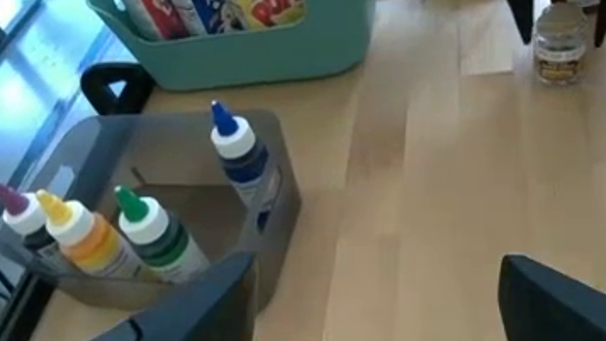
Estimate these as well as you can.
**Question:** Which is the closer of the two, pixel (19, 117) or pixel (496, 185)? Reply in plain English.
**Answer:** Depth-wise, of pixel (19, 117) and pixel (496, 185), the nearer is pixel (496, 185).

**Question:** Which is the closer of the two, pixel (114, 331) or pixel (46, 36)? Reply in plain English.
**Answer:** Depth-wise, of pixel (114, 331) and pixel (46, 36), the nearer is pixel (114, 331).

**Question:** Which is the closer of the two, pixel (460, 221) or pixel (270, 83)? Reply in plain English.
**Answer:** Depth-wise, of pixel (460, 221) and pixel (270, 83), the nearer is pixel (460, 221).

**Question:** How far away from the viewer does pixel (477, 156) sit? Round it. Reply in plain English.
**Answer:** Pixel (477, 156) appears at a camera distance of 43 cm.

